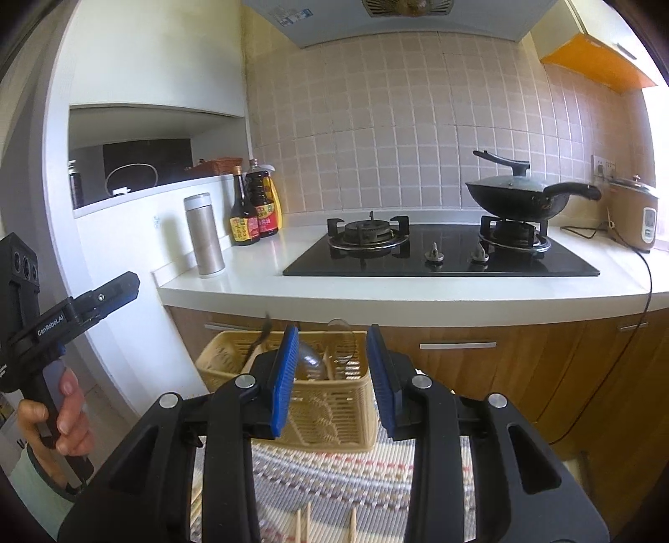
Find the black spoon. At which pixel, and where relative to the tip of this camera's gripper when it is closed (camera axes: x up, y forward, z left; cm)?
(259, 338), offset (-3.9, 14.7, 8.5)

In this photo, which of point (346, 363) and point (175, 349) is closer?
point (346, 363)

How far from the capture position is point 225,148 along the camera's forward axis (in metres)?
0.952

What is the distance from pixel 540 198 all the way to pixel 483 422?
1.867ft

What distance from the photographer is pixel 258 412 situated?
6.6 cm

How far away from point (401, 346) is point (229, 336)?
0.287 meters

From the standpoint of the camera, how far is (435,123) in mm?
748

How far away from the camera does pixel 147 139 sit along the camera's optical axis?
2.437 ft

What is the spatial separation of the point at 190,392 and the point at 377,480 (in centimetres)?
65.4

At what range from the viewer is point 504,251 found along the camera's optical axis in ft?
1.676

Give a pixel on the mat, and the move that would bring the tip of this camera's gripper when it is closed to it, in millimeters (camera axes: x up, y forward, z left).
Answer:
[335,472], offset (-201, 108, 0)

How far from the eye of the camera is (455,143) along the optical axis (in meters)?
0.756

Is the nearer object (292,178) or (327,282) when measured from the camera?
(327,282)

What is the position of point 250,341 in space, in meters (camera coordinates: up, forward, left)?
(-0.085, 0.294, 0.102)

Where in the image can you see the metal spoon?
(312,361)

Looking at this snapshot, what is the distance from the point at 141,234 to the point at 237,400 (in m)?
0.643

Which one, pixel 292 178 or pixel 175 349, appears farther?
pixel 292 178

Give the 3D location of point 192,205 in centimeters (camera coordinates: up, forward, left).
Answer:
(15.2, 51.3, 32.5)

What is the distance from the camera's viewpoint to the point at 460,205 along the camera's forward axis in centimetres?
83.7

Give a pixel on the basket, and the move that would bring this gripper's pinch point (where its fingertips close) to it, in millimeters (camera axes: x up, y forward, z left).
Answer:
(330,414), offset (-105, 99, 4)

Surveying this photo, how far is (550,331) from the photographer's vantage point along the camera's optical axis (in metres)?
0.342
